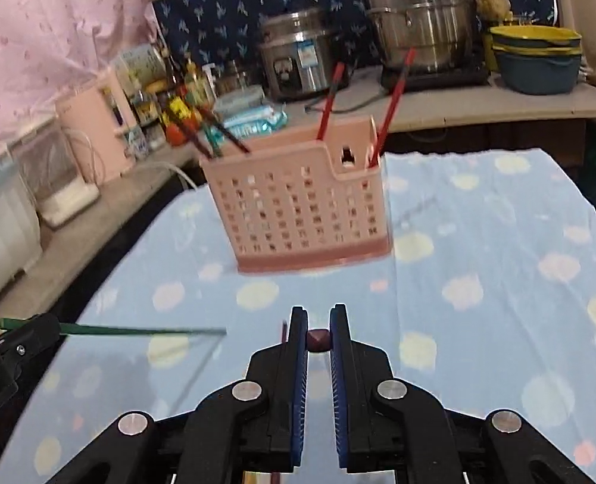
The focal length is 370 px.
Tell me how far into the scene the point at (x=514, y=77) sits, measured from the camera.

67.4 cm

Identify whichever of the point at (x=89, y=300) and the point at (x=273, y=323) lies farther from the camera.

the point at (x=89, y=300)

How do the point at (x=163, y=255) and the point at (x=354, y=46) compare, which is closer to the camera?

the point at (x=163, y=255)

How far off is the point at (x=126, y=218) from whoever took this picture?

62.1 cm

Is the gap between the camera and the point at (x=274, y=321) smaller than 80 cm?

yes

